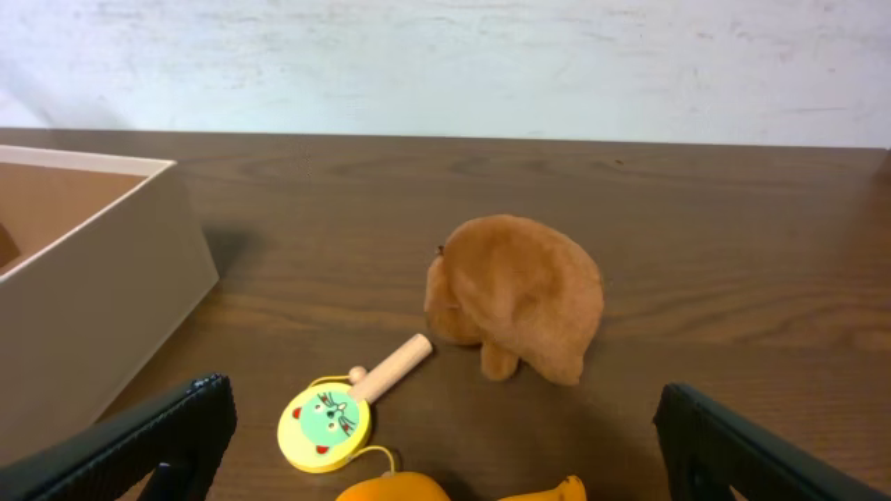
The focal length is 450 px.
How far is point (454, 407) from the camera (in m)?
0.262
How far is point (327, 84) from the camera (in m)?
0.561
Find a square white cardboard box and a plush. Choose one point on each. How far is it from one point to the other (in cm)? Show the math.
Square white cardboard box: at (109, 272), depth ≈ 25.1 cm
Plush: at (515, 291), depth ≈ 24.5 cm
Offset in the image plane ≈ 22.7 cm
Depth offset = 25.1 − 24.5 = 0.6 cm
Distance = √(offset in the image plane² + depth offset²) = √(22.7² + 0.6²) = 22.7 cm
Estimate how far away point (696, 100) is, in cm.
55.5
